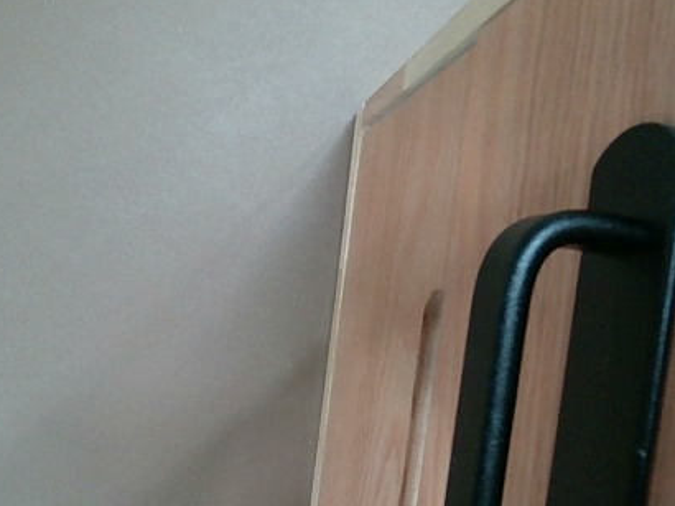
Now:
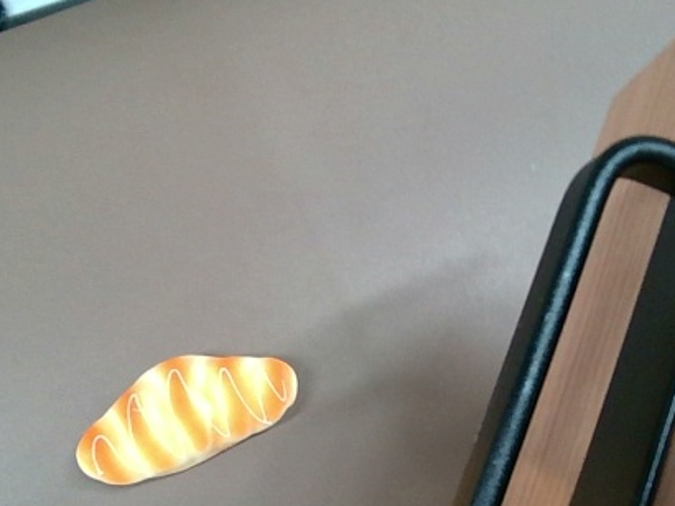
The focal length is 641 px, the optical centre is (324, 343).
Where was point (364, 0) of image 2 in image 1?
out of view
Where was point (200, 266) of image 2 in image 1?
out of view
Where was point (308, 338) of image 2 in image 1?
out of view
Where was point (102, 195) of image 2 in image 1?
out of view
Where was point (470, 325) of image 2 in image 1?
[20, 218]
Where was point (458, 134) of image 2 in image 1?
out of view
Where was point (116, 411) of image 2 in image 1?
out of view
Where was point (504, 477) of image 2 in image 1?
moved
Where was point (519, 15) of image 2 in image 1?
out of view
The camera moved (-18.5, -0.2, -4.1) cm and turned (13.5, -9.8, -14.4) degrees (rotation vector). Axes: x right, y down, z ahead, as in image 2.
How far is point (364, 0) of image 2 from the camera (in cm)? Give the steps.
In image 1: out of view, so can't triangulate
Depth ≈ 43.5 cm
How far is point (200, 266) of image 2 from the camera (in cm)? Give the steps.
In image 1: out of view, so can't triangulate
Depth ≈ 40.7 cm
